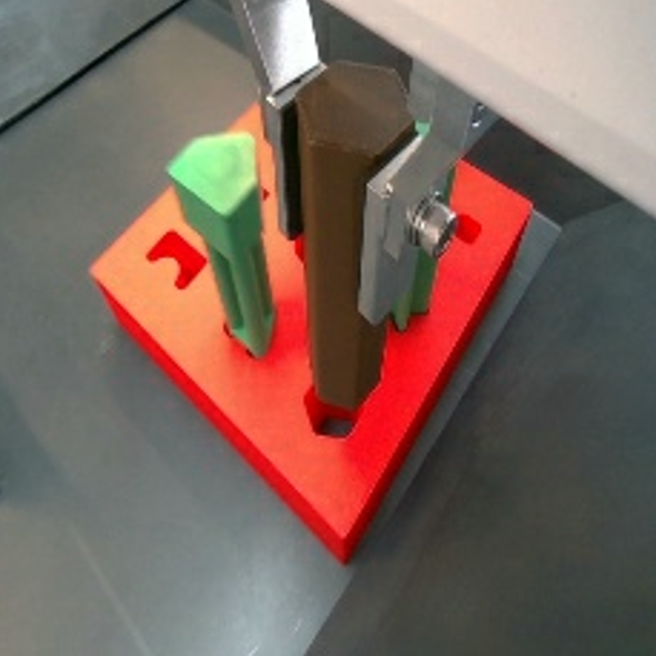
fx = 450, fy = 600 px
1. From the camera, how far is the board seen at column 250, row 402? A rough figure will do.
26 centimeters
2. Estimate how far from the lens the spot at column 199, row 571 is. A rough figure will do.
27 centimeters
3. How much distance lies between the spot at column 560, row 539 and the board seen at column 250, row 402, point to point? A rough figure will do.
17 centimeters
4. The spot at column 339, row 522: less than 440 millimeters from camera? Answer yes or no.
yes
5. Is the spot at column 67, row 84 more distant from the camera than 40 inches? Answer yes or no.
no
